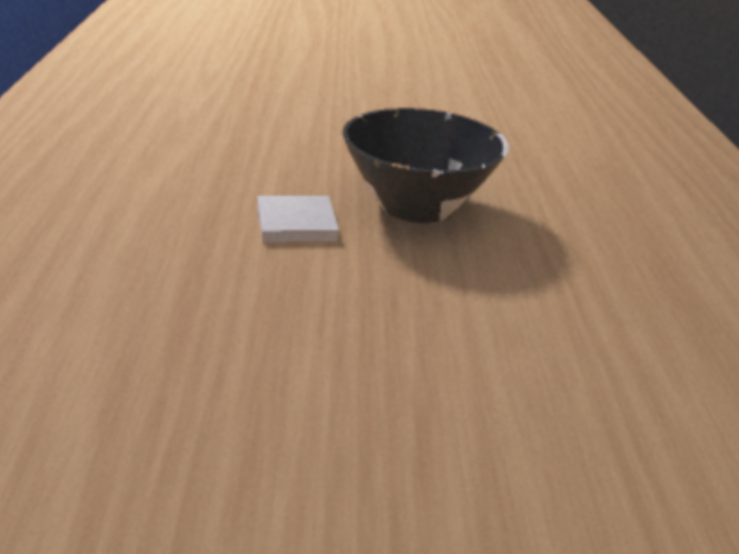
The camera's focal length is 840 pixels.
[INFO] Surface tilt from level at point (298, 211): 0 degrees
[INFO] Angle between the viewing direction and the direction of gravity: 58 degrees
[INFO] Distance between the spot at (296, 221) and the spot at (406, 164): 10.9 centimeters
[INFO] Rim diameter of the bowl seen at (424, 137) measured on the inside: 10.4 centimeters
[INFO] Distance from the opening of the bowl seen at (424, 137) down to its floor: 4.4 centimeters
